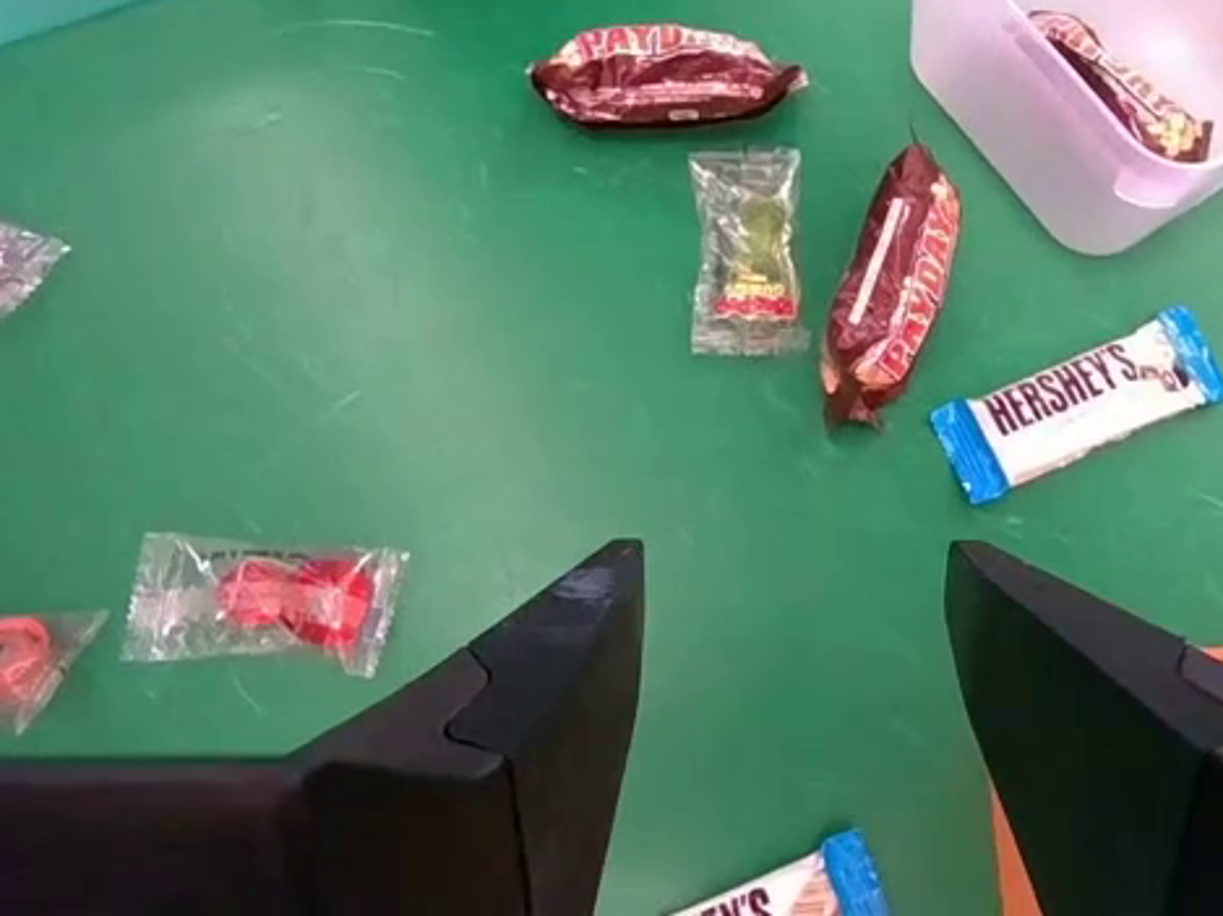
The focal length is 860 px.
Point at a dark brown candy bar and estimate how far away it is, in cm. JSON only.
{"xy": [640, 76], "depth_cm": 28.6}
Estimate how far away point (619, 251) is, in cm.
28.9
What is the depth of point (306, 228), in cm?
29.2
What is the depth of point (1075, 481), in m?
0.27
